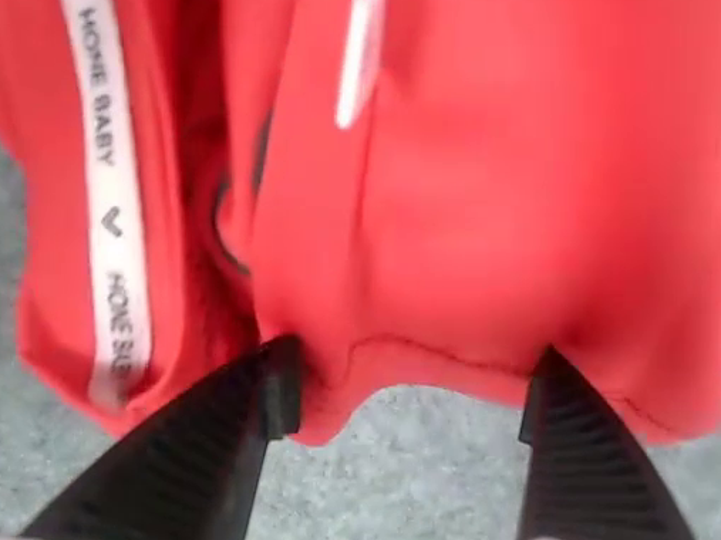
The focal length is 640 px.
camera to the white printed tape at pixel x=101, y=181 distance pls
127 mm
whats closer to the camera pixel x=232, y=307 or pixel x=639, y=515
pixel x=639, y=515
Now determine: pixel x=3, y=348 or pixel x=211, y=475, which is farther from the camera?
pixel x=3, y=348
